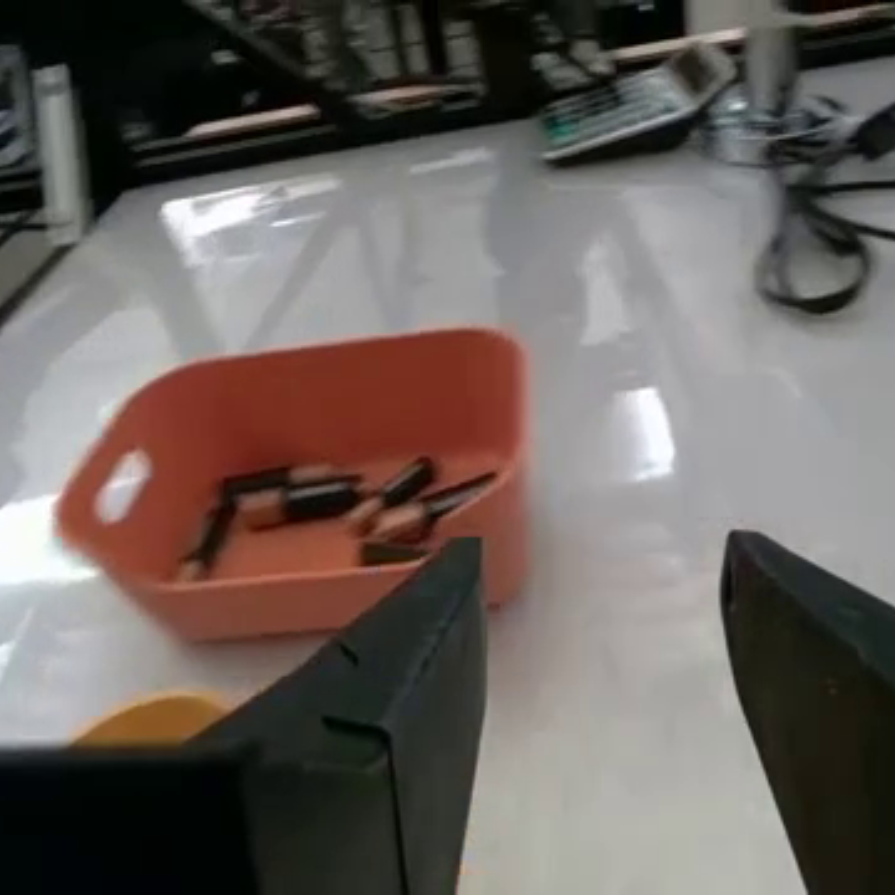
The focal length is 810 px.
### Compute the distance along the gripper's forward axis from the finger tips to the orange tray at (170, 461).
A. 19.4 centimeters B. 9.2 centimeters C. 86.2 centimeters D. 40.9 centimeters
A.

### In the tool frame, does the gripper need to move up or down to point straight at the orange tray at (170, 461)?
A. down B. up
A.

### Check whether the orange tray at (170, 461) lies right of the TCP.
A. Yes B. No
B.

